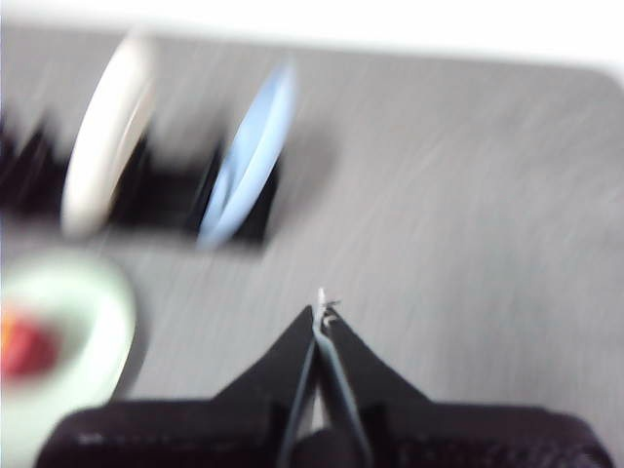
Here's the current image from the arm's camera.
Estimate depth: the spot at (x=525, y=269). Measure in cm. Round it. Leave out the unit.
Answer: 53
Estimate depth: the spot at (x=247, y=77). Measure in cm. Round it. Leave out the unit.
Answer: 72
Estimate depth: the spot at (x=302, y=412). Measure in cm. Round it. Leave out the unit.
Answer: 10
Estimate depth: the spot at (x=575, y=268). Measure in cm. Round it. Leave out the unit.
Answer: 53
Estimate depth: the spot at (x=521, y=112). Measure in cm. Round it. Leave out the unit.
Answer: 70
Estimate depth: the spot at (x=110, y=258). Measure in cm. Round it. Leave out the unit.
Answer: 51
